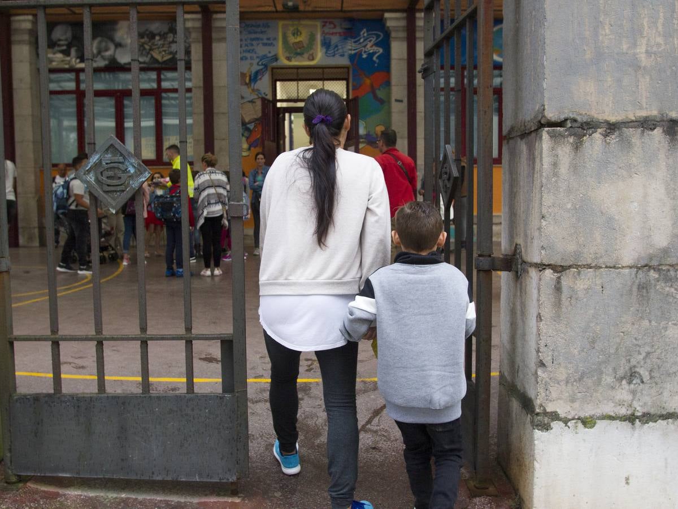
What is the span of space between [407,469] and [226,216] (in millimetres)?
7605

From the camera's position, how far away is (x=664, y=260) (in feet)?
9.20

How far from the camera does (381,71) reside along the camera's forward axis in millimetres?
14848

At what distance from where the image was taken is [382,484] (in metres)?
3.37

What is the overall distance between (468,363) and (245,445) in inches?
47.3

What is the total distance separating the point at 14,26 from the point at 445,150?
13649 mm

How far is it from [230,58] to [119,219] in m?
9.98

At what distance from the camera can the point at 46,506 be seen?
3.11 metres

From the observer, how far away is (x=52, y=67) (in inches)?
591

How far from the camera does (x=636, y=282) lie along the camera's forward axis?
2810mm

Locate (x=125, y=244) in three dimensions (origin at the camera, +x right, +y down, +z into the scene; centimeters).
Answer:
(-342, -17, 1123)

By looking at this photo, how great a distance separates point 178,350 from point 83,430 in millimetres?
2643

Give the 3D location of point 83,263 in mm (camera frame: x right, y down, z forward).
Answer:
(-3773, 130, 10352)

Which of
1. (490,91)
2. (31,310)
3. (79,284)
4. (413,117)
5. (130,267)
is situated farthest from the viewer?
(413,117)

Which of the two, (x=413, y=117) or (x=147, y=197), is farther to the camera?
(x=413, y=117)

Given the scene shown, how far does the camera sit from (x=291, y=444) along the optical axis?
341cm

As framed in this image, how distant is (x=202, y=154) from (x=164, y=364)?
969 cm

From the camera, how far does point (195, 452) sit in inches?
125

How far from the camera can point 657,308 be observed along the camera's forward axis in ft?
9.24

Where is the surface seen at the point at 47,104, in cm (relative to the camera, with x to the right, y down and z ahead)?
(-132, -68, 316)

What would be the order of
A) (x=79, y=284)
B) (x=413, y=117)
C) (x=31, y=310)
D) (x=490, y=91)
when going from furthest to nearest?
(x=413, y=117)
(x=79, y=284)
(x=31, y=310)
(x=490, y=91)

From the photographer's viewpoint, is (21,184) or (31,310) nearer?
(31,310)

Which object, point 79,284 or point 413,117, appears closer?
point 79,284
